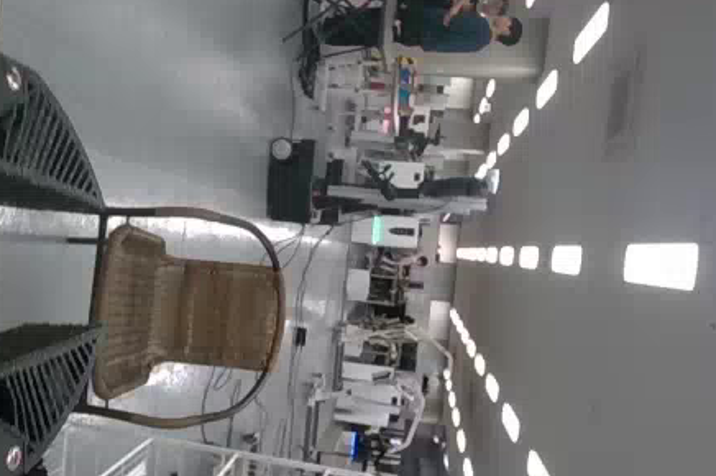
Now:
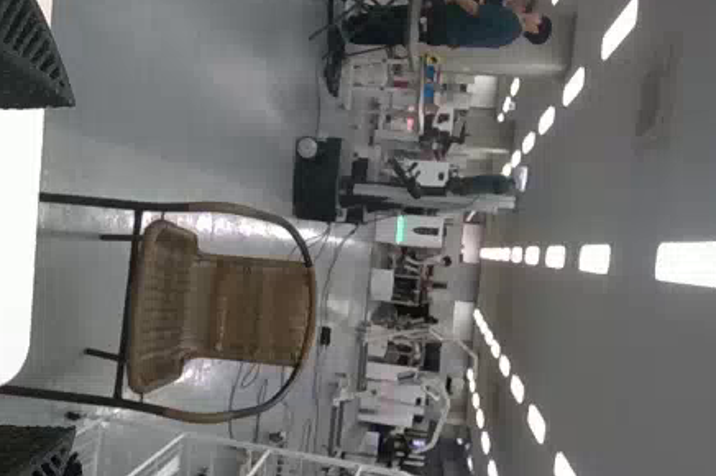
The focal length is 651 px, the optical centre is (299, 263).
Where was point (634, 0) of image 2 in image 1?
[605, 5]
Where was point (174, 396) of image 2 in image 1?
[145, 399]
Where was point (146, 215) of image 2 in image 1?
[111, 220]
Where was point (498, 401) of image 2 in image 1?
[473, 400]
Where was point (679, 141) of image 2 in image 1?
[647, 145]
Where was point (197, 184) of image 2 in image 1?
[169, 186]
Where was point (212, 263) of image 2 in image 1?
[180, 267]
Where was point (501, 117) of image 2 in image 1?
[477, 118]
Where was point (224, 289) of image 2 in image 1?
[191, 293]
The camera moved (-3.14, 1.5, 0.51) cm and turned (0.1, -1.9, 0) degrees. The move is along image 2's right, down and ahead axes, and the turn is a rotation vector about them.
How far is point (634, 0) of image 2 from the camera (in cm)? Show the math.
In image 1: (605, 5)
Lens distortion: small
Corrected for the turn = (605, 5) rotated by (-0.1, 1.9, 0) degrees = (632, 2)
Shift in x = 632 − 634 = -2 px, too small to triangulate
Depth ≈ 591.6 cm
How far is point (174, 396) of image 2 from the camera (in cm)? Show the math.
In image 1: (145, 399)
Lens distortion: small
Corrected for the turn = (145, 399) rotated by (-0.1, 1.9, 0) degrees = (168, 399)
Shift in x = 168 − 174 = -6 px, too small to triangulate
Depth ≈ 298.0 cm
